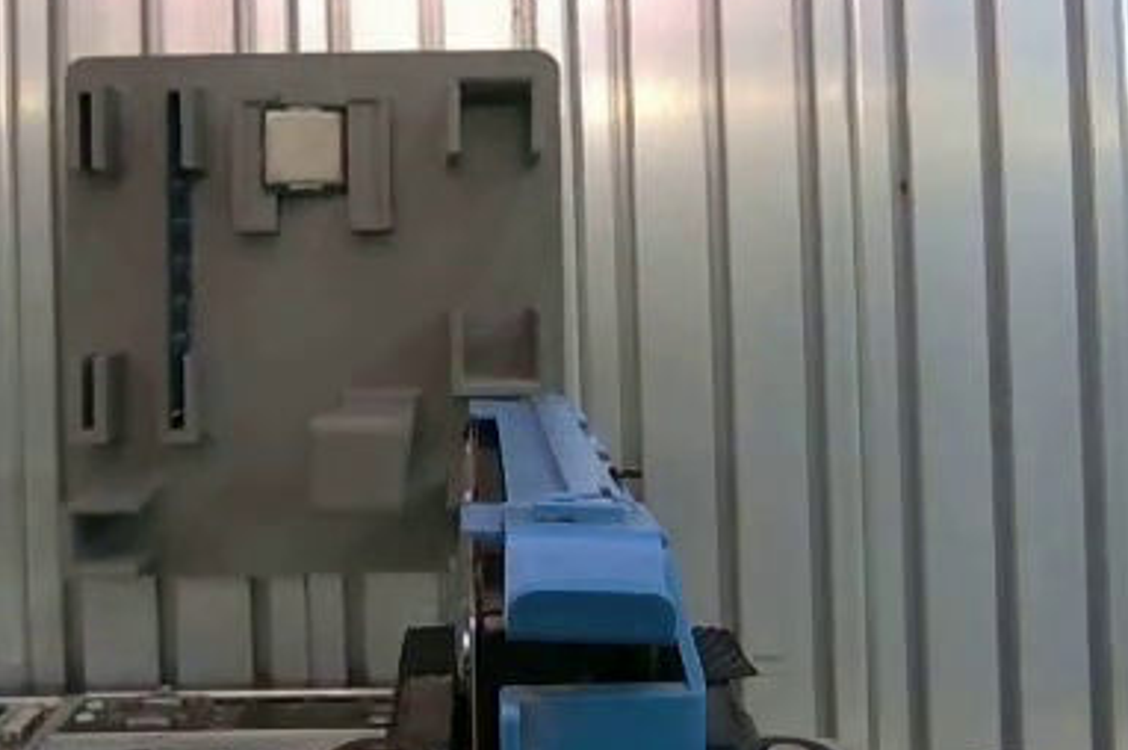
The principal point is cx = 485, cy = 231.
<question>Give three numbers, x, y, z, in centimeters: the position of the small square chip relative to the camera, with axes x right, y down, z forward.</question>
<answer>(-7.2, -3.4, 48.3)</answer>
